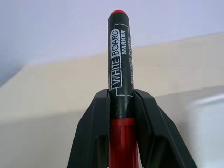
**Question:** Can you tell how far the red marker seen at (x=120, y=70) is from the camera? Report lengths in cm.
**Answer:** 9.1

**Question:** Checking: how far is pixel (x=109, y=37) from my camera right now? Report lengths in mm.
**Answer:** 104

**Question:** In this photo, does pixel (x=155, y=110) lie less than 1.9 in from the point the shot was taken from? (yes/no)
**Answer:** No

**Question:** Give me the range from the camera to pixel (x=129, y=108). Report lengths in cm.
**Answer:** 8.2

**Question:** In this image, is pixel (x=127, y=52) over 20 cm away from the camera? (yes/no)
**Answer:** No

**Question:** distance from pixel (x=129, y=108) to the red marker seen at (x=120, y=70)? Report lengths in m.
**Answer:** 0.026

